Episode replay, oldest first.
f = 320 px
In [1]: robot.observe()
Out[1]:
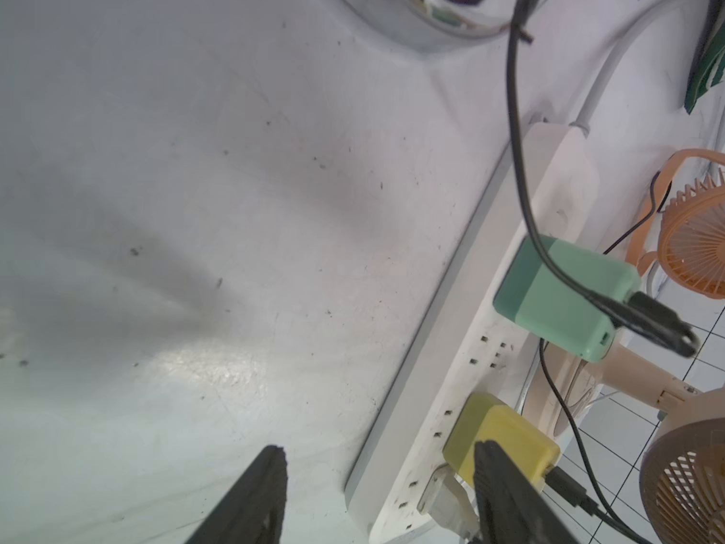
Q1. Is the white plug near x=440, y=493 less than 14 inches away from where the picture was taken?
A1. Yep

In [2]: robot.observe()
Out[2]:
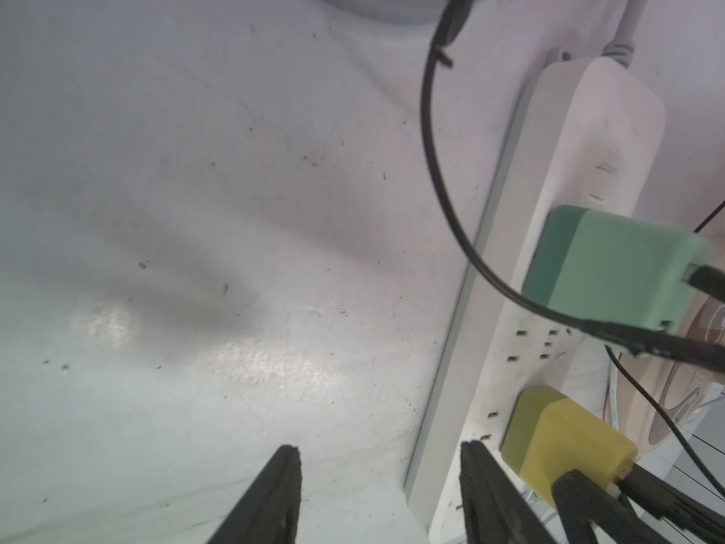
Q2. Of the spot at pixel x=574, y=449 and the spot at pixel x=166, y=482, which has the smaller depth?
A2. spot at pixel x=166, y=482

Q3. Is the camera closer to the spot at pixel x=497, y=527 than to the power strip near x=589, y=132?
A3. Yep

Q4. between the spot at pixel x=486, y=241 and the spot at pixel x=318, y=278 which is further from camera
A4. spot at pixel x=486, y=241

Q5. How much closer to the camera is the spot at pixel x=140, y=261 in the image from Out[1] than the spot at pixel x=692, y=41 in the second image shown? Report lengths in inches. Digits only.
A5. 3.7

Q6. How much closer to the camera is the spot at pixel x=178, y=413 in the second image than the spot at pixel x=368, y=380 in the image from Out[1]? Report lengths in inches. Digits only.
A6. 2.3

